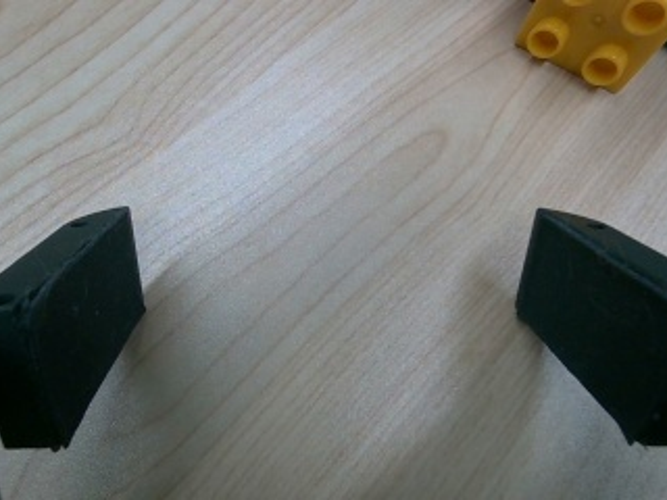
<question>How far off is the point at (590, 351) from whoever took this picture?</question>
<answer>7.1 centimetres.</answer>
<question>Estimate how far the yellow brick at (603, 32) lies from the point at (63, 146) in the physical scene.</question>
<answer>14.0 centimetres.</answer>
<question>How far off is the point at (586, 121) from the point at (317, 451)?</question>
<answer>10.9 centimetres.</answer>
